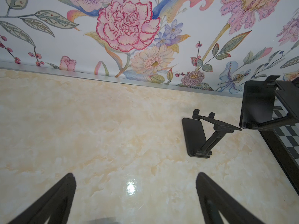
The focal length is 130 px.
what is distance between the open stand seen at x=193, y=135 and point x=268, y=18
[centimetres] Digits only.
35.4
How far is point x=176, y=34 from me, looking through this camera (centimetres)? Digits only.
35.4
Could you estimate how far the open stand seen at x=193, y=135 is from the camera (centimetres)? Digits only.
40.5
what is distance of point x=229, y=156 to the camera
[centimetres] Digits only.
42.4
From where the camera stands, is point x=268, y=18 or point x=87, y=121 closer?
point x=87, y=121
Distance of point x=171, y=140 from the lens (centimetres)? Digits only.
37.9
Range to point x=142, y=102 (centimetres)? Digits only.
41.0
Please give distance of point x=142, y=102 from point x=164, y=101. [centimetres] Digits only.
8.1
